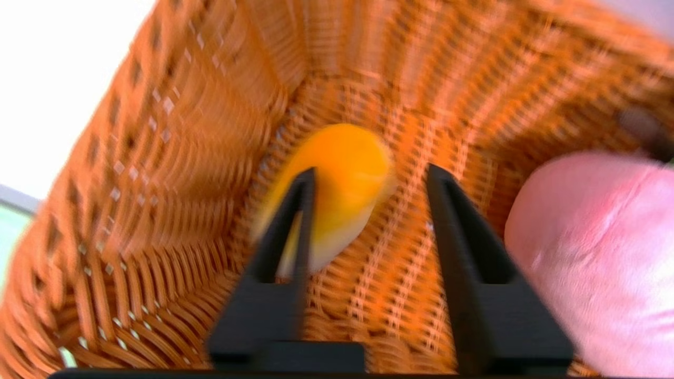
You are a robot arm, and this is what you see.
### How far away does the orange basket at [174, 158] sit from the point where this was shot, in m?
Close to 0.122 metres.

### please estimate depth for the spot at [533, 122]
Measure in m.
The spot at [533, 122] sits about 0.172 metres away.

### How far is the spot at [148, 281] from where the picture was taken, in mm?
The depth is 121 millimetres.

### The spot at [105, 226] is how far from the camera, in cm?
The spot at [105, 226] sits about 10.3 centimetres away.

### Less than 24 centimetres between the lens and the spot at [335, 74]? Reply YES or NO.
YES.

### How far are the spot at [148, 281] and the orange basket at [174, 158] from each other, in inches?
Roughly 1.8 inches.

